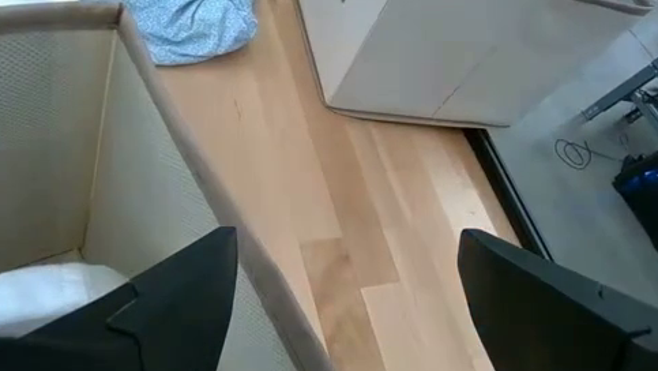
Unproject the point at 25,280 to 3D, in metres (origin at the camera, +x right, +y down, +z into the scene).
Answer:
(-0.088, 0.027, 0.124)

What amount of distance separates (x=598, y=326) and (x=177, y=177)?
12.1 cm

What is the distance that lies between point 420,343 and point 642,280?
9.191ft

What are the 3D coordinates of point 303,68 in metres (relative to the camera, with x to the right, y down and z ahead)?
(-0.031, -0.139, 0.523)

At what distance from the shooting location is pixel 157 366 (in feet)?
0.20

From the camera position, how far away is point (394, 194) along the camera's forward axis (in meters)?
0.48

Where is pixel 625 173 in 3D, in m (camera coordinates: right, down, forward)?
(2.004, -0.080, 3.046)

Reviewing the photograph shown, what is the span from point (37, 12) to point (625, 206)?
349.3 centimetres

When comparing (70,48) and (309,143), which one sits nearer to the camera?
(70,48)

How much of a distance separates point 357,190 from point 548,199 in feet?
8.19

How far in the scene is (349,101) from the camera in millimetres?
488

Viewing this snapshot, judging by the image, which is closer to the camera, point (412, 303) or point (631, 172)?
point (412, 303)

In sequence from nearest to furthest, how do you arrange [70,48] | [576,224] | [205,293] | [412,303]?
[205,293] → [70,48] → [412,303] → [576,224]

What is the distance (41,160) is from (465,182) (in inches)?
18.29

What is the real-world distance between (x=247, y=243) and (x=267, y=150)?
1.013 ft

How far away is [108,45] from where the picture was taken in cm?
15.5

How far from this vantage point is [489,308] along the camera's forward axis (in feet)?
0.32

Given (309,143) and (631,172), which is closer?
(309,143)

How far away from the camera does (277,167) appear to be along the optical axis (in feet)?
1.40

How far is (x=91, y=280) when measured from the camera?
0.448ft

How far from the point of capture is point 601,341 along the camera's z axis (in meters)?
0.07

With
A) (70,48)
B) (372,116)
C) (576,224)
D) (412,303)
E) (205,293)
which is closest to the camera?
(205,293)

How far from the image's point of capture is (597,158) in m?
3.15
